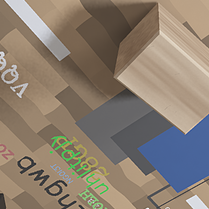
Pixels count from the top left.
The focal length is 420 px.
What distance separates the block @ (171, 70) from the camera, in cm? Digits only. 17.9
Quick one: the spot at pixel (178, 48) nearer the lens than the spot at pixel (91, 72)? Yes
Depth estimate for the spot at pixel (96, 141), please. Report lengths in cm. Digits only. 25.3
Is it the case that the spot at pixel (178, 0) lies farther from the camera than the spot at pixel (207, 183)? No
For this image, determine the depth of the spot at pixel (196, 174). Report lengths in cm. Digits only. 25.8
depth of the spot at pixel (1, 121)
Report lengths in cm. Digits only. 25.2
